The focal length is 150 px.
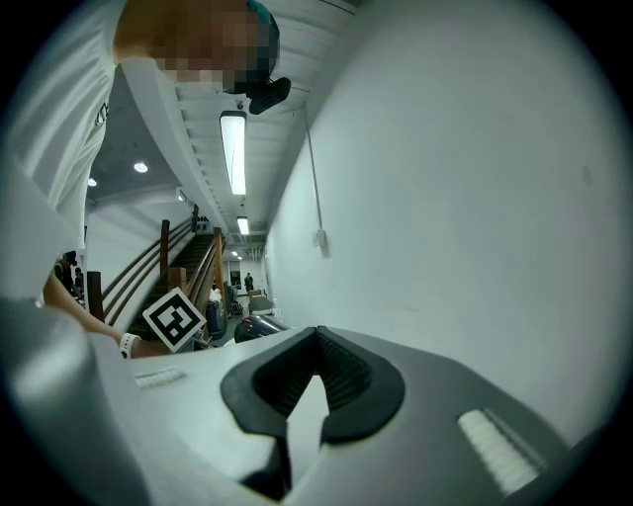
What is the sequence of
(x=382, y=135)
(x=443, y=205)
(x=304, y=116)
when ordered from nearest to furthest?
(x=443, y=205) < (x=382, y=135) < (x=304, y=116)

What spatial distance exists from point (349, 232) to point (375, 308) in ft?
1.036

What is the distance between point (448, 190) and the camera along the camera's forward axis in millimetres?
253

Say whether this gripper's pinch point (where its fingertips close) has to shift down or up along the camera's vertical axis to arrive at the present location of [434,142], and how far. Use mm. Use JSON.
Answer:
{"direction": "up", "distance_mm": 316}

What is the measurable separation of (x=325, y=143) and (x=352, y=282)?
758 millimetres

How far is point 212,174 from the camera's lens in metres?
1.732

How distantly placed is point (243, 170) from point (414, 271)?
1673 millimetres

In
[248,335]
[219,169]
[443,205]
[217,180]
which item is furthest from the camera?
[217,180]

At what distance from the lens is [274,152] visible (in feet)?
5.307

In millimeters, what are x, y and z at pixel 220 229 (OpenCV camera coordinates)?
(-2322, -540, 3220)

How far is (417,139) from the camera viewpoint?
293 mm

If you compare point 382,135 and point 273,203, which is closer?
point 382,135

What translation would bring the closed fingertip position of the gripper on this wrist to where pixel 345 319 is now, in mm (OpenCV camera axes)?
(143, 266, 558)

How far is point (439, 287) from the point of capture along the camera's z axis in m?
0.288

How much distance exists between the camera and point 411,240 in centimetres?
35.7

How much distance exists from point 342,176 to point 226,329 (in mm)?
3451

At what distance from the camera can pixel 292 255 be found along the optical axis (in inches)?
59.07

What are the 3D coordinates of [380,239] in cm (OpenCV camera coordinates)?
(20.6, -4.1, 46.3)

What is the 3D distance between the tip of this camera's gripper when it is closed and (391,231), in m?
0.406

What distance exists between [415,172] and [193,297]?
2308 millimetres

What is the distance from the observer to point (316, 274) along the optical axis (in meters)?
0.952

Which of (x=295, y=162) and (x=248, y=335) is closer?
(x=248, y=335)

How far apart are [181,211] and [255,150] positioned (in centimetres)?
414.0

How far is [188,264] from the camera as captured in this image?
3.109 metres

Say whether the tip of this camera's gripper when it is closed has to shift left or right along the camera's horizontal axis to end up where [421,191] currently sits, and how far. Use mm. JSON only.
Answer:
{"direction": "right", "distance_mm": 270}

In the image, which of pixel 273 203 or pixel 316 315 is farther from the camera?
pixel 273 203

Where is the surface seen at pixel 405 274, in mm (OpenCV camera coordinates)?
(247, 62, 382)
